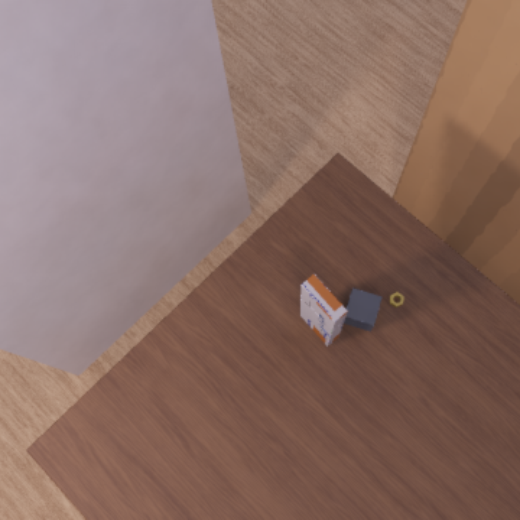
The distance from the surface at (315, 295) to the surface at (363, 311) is 149 mm.
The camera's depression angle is 71°.
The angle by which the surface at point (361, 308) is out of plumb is 90°.
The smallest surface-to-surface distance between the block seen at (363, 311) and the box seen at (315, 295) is 19 mm.
